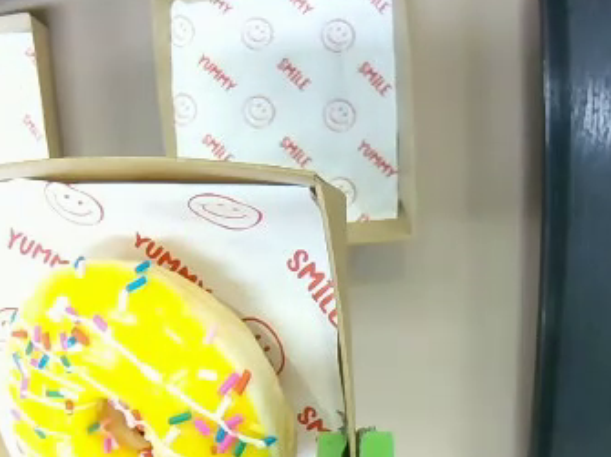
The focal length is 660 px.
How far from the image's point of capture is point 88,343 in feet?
0.480

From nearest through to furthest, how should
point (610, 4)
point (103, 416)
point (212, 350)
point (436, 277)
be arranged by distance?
point (212, 350) → point (103, 416) → point (610, 4) → point (436, 277)

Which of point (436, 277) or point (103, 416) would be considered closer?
point (103, 416)

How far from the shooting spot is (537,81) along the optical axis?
1.085 ft

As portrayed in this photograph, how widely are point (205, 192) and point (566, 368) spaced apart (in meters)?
0.304

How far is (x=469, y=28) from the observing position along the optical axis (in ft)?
1.083

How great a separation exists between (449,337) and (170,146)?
0.650 ft

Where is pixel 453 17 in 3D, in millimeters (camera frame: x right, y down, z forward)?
(76, -112, 330)

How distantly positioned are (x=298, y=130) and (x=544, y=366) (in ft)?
0.630

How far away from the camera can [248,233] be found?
0.457 ft

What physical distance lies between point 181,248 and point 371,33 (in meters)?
0.229

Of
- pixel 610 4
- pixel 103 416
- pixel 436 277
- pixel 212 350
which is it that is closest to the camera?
pixel 212 350

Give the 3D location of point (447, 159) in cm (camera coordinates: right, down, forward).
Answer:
(7.7, -3.8, 35.4)

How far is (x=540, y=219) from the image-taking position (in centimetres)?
35.1

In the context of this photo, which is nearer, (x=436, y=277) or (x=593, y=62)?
(x=593, y=62)

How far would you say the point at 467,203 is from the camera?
35.8 cm

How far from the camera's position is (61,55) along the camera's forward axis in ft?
1.238

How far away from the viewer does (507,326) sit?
14.62 inches

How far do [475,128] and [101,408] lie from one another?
0.840ft

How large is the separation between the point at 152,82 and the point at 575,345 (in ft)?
0.954

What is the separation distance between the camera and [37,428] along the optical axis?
16.2 cm

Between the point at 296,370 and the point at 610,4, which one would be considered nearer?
the point at 296,370

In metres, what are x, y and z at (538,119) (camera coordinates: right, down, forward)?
(0.124, -0.060, 0.337)
